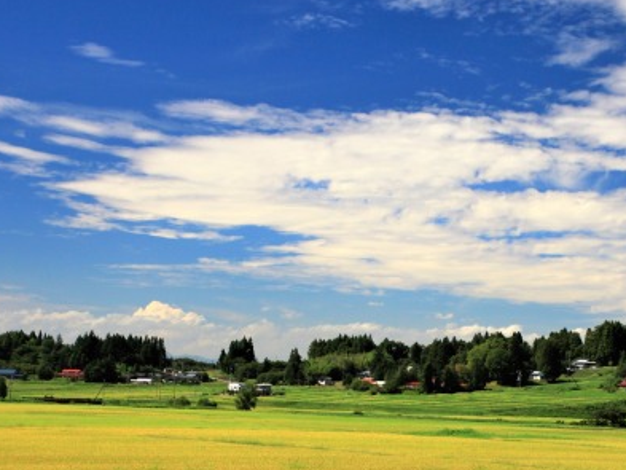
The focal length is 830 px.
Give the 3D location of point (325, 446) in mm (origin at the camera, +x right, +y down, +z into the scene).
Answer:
(1131, 17978, 70456)

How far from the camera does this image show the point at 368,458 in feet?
202

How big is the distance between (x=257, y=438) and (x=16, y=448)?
22.3 meters

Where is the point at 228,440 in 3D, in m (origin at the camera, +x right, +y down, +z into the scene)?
(-7.63, 18.85, 76.96)

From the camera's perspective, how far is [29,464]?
53.2m

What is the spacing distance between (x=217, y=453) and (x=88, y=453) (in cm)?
915

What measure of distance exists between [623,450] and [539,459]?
57.3 ft

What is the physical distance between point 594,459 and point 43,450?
42262 mm

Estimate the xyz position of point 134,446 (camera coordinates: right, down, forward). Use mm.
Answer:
(-14040, 16842, 67365)

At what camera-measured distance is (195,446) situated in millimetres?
68715

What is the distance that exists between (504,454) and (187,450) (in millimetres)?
25465

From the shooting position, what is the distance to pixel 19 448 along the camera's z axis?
63.7 metres

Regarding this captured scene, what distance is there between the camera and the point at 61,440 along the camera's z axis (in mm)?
71947

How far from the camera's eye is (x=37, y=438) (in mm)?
73291

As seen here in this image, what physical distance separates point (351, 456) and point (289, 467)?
9936 mm

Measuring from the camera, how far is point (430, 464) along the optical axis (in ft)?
189

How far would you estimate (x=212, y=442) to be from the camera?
74.6 meters

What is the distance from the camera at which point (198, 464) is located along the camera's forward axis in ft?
180
